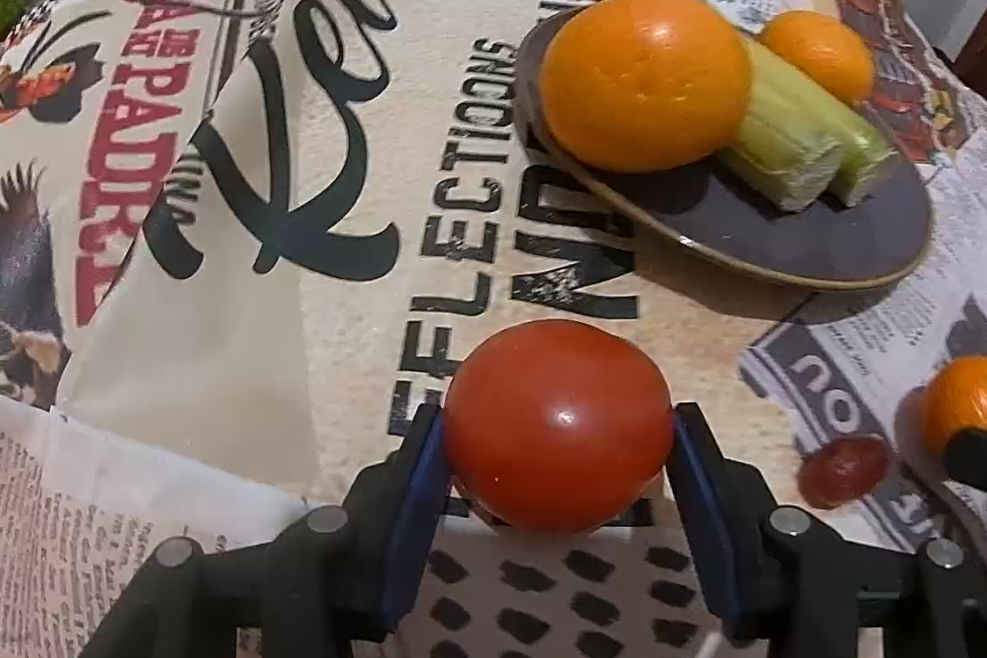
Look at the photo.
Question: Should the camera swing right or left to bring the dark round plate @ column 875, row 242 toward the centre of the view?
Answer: Right.

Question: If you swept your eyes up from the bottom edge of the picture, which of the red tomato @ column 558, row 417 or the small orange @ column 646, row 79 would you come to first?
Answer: The red tomato.

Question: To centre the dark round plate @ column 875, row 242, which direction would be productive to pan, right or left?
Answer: Right.

